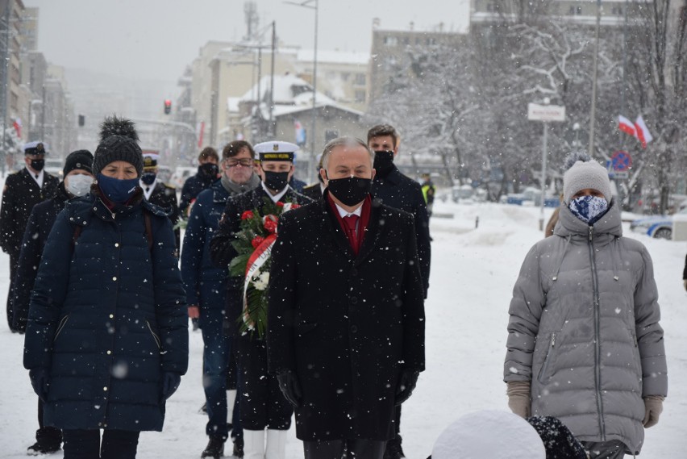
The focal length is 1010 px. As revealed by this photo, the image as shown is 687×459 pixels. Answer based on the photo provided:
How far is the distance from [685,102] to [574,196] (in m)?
37.1

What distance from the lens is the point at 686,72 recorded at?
37094mm

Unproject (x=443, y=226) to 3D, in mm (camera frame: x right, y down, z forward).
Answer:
(3654, -117, 36781)

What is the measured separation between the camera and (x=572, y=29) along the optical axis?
5972 centimetres

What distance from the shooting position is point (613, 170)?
89.3 ft

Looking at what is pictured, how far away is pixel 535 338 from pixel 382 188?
8.25 ft

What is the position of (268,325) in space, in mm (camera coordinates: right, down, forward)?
(-321, 414, 4355)

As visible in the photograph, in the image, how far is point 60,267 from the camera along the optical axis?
452 cm

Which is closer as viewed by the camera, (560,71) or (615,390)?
(615,390)

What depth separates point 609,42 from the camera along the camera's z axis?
58.5 m

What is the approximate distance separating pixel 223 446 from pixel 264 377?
1071 millimetres

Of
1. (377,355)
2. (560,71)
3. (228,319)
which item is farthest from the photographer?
(560,71)

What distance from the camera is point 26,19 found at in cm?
4244

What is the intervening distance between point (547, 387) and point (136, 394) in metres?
1.82

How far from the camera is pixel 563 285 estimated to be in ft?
14.7

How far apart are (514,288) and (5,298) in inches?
424

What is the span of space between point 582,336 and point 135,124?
268 centimetres

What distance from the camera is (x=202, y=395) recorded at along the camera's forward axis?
862 cm

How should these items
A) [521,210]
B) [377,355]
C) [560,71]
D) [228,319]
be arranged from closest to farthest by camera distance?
[377,355] < [228,319] < [521,210] < [560,71]

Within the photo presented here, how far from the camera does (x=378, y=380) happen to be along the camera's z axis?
434 centimetres

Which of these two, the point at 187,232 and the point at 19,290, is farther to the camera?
the point at 187,232

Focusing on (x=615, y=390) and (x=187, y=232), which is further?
(x=187, y=232)

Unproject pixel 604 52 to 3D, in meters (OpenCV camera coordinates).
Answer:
(14.67, -9.93, 56.81)
